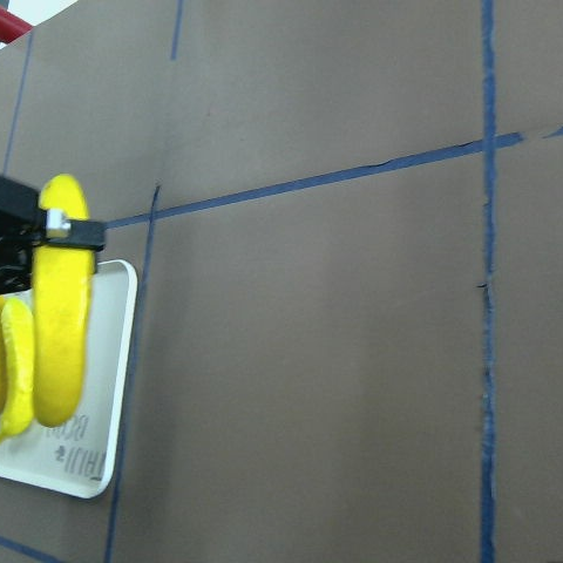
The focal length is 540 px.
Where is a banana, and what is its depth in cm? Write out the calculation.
Position in the image: (15, 419)
Edges: (12, 435), (22, 301)
Size in pixels = √((22 - 12)² + (435 - 301)²) = 134 px
Actual size ≈ 17.7 cm
Distance from the camera = focal length · actual size / size in pixels = 540 · 17.7 / 134 = 71.3 cm
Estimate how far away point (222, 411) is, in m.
0.519
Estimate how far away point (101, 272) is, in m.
0.672
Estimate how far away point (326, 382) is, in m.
0.459
